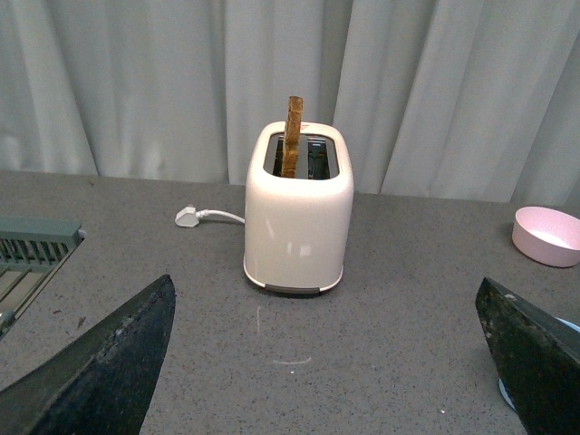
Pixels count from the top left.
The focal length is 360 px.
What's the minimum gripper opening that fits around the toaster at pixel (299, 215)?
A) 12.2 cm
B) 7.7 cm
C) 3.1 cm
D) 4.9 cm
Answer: A) 12.2 cm
